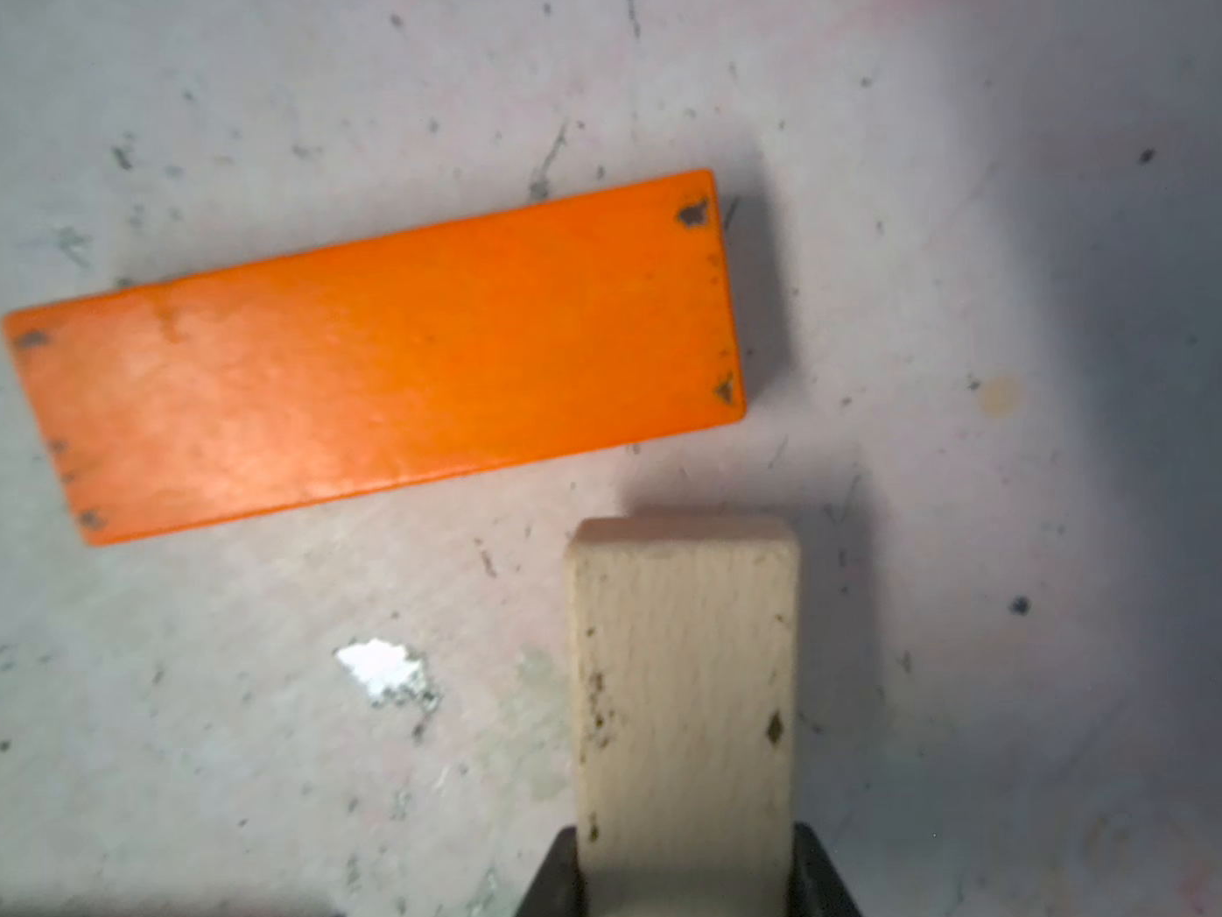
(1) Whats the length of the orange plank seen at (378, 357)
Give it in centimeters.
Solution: 9.0 cm.
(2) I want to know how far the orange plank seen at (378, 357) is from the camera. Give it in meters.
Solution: 0.075 m.
